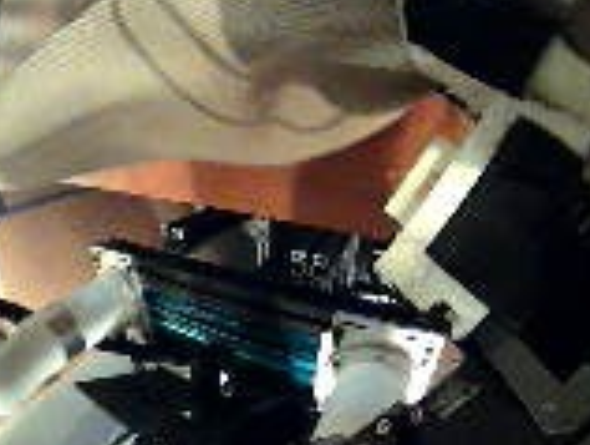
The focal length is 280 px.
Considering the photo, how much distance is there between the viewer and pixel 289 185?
0.761ft

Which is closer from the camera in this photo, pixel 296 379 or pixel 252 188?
pixel 252 188

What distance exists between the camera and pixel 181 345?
0.449 m

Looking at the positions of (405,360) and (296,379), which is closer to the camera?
(405,360)

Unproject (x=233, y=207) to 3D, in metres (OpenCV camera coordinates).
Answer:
(-0.058, -0.014, 0.260)

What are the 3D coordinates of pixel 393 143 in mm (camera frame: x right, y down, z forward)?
(70, -57, 192)

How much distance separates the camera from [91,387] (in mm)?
359

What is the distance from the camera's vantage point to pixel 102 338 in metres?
0.426

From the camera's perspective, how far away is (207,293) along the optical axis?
15.33 inches

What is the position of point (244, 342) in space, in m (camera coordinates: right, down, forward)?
(-0.074, 0.173, 0.385)

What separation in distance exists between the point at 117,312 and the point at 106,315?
0.076 ft

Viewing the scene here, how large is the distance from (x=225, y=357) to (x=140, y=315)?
18.3 centimetres

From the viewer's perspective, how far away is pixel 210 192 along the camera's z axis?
0.869ft

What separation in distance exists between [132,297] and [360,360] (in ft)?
1.282

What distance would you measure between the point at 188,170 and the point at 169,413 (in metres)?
0.382

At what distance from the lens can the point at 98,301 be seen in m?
0.390

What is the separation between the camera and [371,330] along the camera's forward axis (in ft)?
0.970

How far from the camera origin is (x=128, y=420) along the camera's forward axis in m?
0.308

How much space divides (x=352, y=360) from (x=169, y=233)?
0.335m

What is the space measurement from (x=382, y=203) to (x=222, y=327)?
30.6 centimetres
